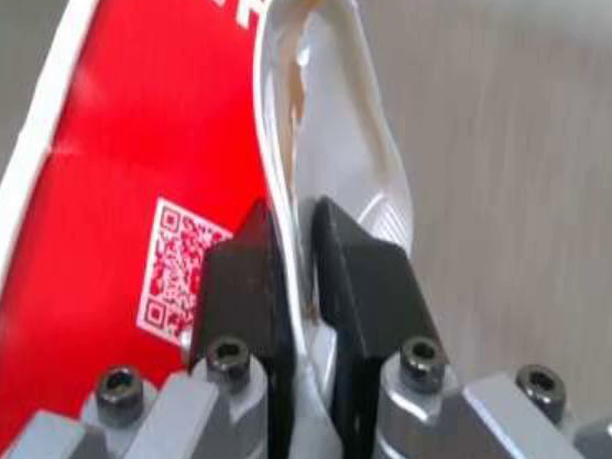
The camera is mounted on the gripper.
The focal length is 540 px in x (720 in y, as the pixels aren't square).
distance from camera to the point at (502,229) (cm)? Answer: Looking through the camera, the point at (502,229) is about 43.2 centimeters away.
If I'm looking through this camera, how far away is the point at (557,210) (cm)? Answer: The point at (557,210) has a depth from the camera of 45.7 centimeters.
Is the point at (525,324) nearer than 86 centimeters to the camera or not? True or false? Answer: True.
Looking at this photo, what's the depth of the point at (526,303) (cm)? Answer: The camera is separated from the point at (526,303) by 38.9 centimeters.
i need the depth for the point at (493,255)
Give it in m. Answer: The distance between the lens and the point at (493,255) is 0.413 meters.
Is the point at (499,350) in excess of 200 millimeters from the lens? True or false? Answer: True.
